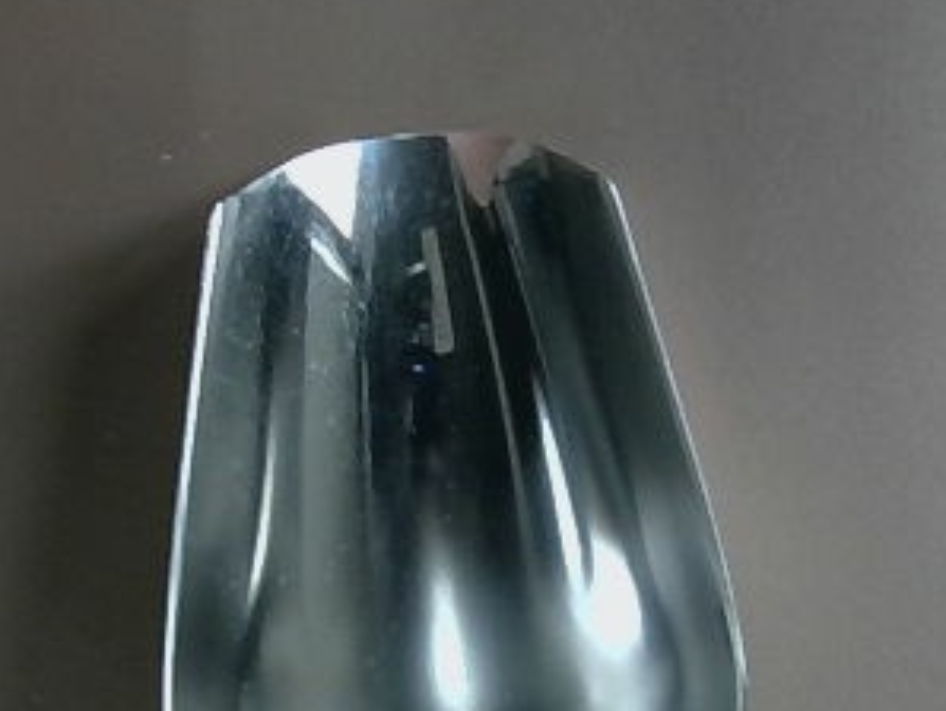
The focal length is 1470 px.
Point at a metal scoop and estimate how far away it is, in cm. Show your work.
Position in the image: (455, 680)
Edge pixels: (166, 706), (738, 706)
Span in pixels = 738 − 166 = 572 px
Physical span ≈ 9.8 cm
Distance = focal length × physical span / span in pixels = 1470 × 9.8 / 572 = 25.2 cm
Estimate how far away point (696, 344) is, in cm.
27.9
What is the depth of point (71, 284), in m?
0.28
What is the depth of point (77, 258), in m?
0.28
